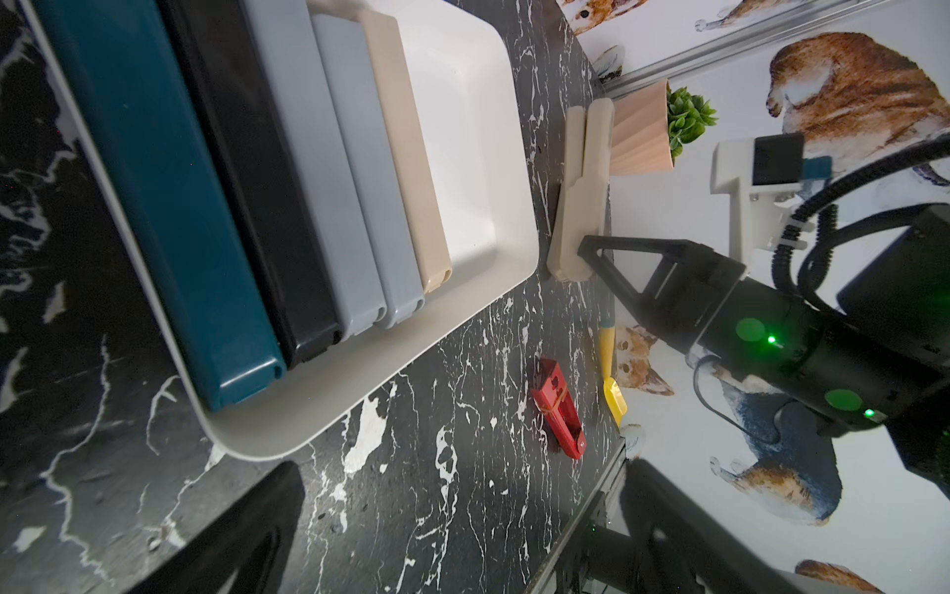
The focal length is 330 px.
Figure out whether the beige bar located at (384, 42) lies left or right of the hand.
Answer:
Left.
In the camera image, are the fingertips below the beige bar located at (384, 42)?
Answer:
Yes.
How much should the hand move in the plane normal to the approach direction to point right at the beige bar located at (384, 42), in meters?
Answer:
Left: 0.040 meters / up: 0.117 meters.
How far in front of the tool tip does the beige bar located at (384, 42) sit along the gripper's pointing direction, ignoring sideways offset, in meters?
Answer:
0.139 meters.
